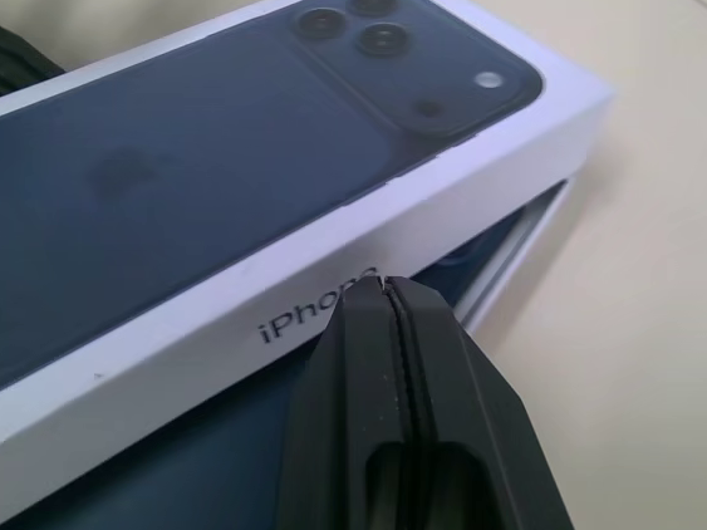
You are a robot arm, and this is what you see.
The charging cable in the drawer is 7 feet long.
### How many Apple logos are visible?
One

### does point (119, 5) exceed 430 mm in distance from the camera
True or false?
False.

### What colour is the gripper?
Black

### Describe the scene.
A white iPhone box with a picture of a dark blue phone on its lid rests at an angle on top of another box. They sit on a pale, cream-coloured surface. The dark jaws of a gripper reach in from the bottom of the view, in front of the boxes.

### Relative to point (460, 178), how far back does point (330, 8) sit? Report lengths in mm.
~33 mm.

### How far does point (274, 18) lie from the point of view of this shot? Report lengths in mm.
~136 mm.

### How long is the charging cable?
7 feet

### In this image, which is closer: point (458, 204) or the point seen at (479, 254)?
Point (458, 204).

